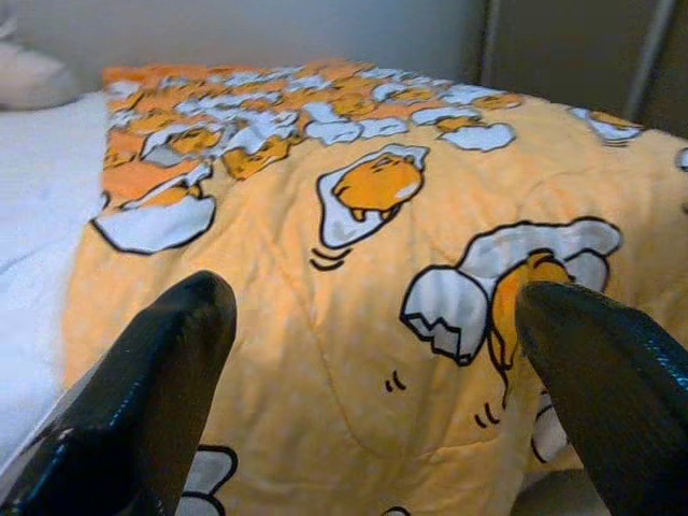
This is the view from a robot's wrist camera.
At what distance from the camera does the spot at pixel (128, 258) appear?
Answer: I'd say 40.9cm.
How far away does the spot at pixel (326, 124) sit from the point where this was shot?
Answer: 78.4cm or so.
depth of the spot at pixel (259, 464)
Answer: Around 37.2cm.
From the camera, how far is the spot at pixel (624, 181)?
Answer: Depth: 56.7cm.
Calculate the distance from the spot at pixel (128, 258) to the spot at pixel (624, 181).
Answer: The distance is about 59.8cm.
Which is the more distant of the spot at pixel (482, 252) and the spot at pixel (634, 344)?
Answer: Looks like the spot at pixel (482, 252).
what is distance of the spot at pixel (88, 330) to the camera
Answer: Maybe 35.9cm.
